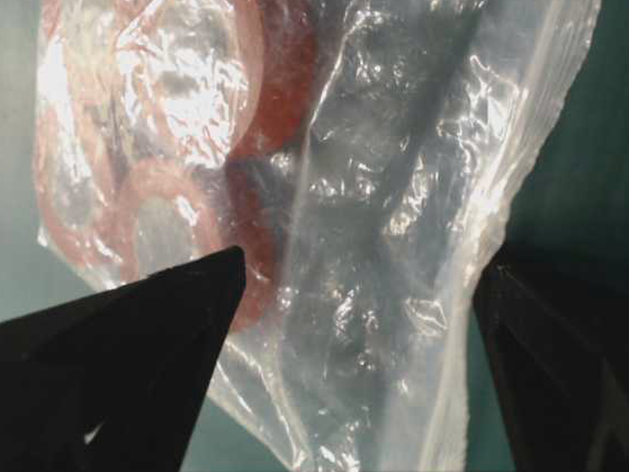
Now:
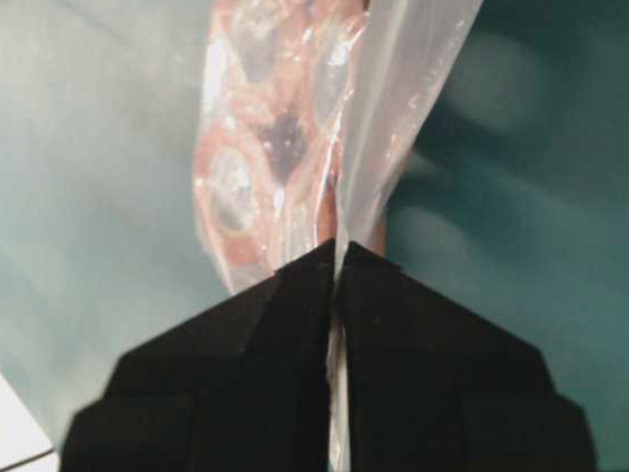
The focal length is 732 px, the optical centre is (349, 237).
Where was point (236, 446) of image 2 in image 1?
on the gripper
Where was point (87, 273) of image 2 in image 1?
out of view
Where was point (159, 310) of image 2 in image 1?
hidden
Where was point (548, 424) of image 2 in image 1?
on the gripper
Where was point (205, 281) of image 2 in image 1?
[58, 282]
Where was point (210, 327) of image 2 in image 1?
on the gripper
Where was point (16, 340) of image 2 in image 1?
out of view
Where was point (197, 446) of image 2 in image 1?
on the gripper
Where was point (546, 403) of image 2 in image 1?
on the gripper
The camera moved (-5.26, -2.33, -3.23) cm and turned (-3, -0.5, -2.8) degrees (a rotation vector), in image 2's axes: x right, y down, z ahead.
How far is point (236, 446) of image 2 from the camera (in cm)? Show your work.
Same point in image 1: it moves with the camera, so can't triangulate
Estimated depth ≈ 7.8 cm
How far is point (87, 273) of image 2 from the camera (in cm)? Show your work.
Same point in image 1: out of view, so can't triangulate
Estimated depth ≈ 42.4 cm
